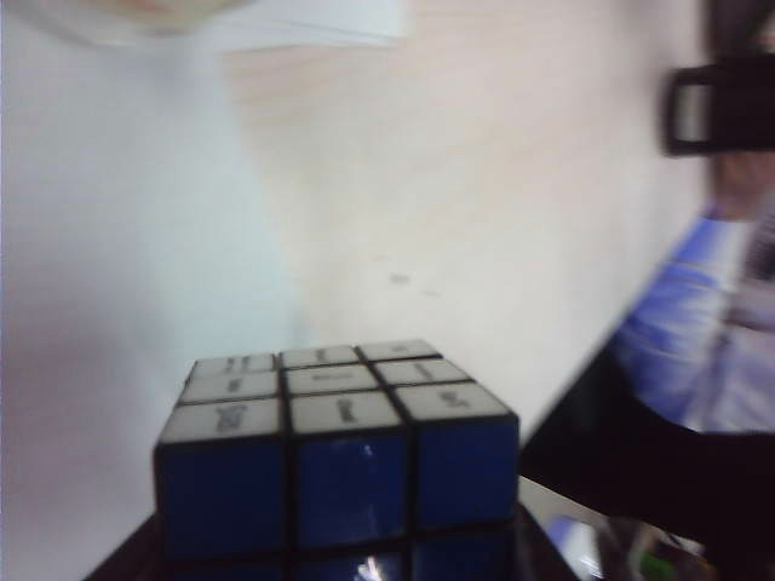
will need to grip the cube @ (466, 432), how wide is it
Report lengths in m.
0.017 m

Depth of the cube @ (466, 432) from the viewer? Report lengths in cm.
8.8 cm

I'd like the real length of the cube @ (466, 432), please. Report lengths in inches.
1.0 in

